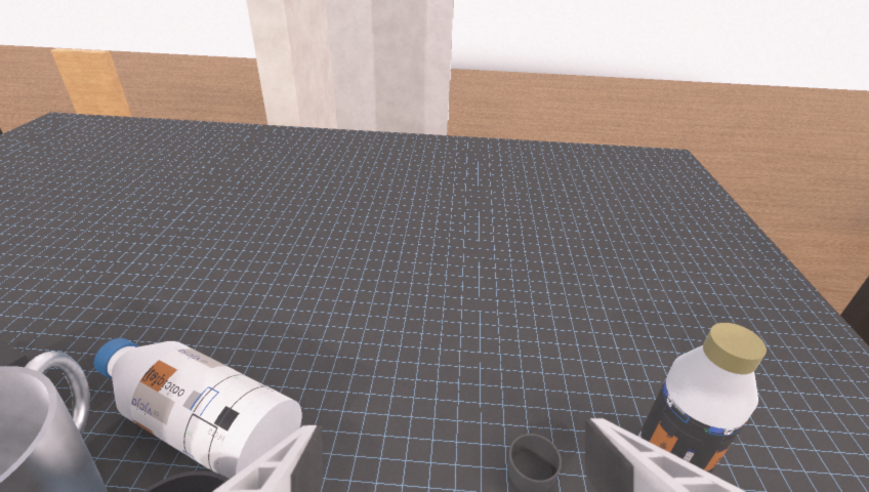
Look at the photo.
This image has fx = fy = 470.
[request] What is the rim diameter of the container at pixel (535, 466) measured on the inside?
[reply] 33 mm
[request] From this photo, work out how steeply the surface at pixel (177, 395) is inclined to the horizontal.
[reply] 25 deg
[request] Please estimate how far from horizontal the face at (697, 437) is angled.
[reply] 90 deg
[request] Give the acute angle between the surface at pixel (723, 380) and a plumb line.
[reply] 26 deg
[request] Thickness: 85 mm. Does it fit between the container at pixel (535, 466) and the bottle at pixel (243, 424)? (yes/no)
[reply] Yes
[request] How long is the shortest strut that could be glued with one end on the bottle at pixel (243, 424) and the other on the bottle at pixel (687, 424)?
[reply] 251 mm
